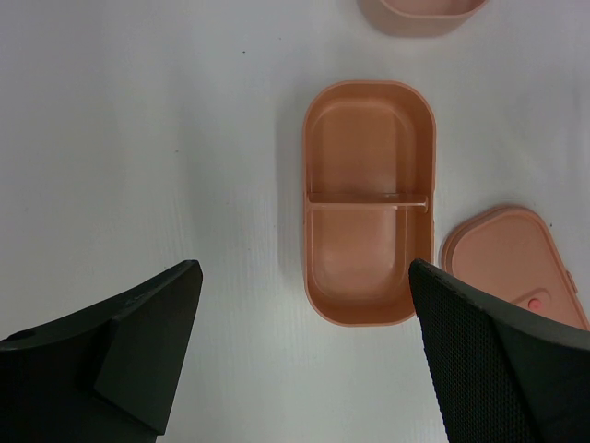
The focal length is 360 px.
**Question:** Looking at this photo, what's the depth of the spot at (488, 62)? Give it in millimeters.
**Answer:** 311 millimeters from the camera.

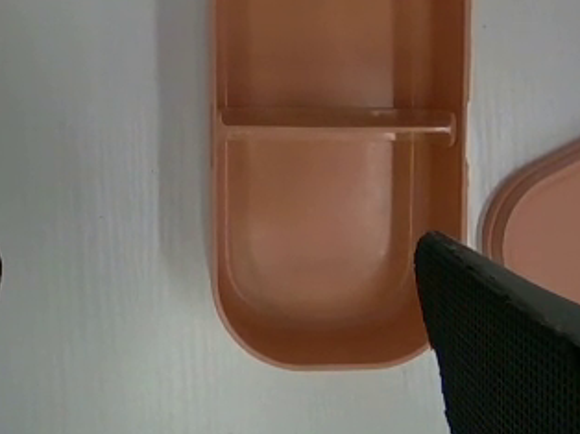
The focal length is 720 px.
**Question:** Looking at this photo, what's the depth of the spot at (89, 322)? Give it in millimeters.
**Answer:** 320 millimeters from the camera.

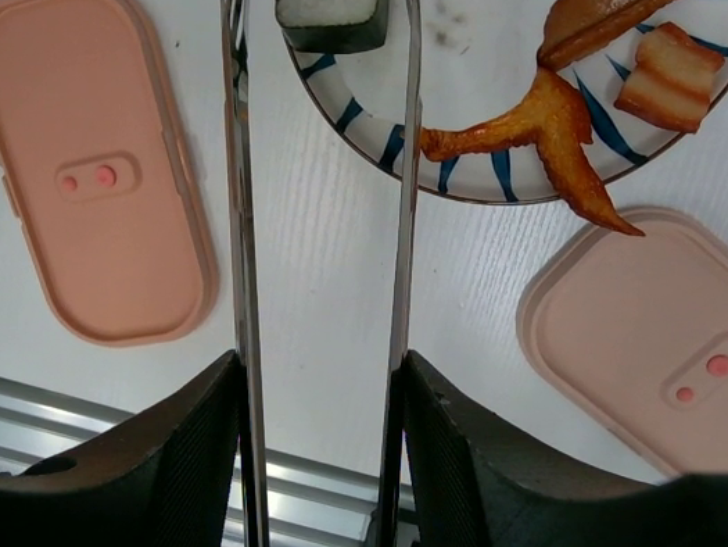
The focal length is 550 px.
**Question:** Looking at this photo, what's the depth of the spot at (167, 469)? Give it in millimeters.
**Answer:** 73 millimeters from the camera.

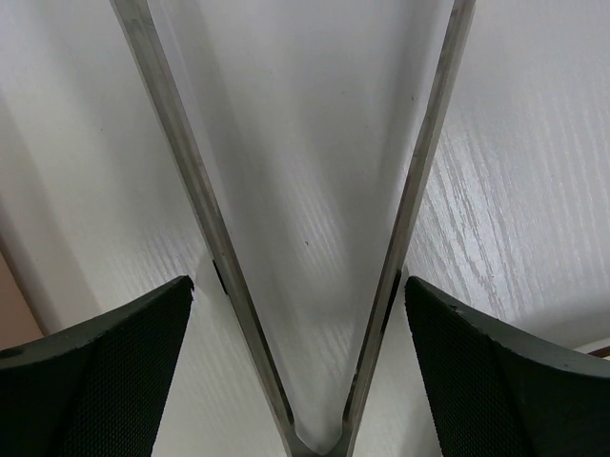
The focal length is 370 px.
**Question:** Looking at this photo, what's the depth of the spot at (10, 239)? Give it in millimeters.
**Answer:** 155 millimeters from the camera.

